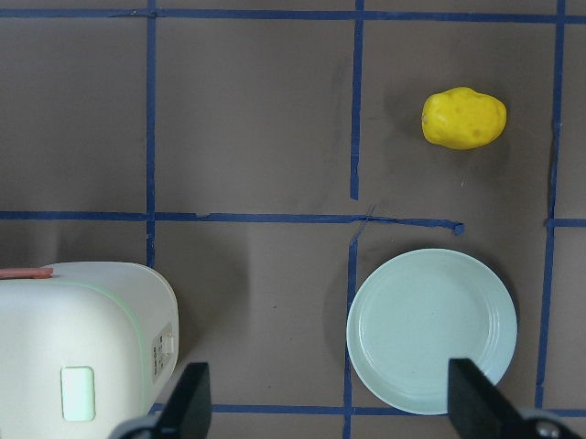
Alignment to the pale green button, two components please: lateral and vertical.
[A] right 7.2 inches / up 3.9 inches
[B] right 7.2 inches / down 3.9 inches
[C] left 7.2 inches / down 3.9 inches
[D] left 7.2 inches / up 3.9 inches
C
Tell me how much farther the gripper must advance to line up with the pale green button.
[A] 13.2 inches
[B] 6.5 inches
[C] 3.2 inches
B
